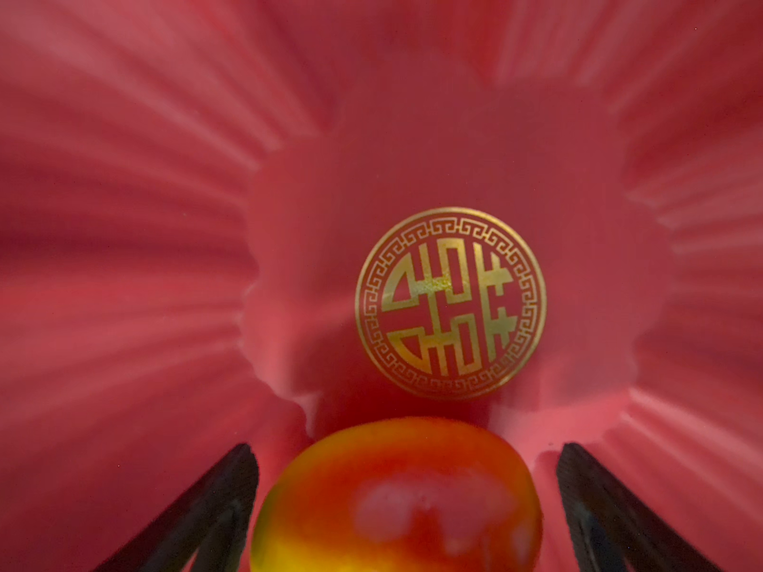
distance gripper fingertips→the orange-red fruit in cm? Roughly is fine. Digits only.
2
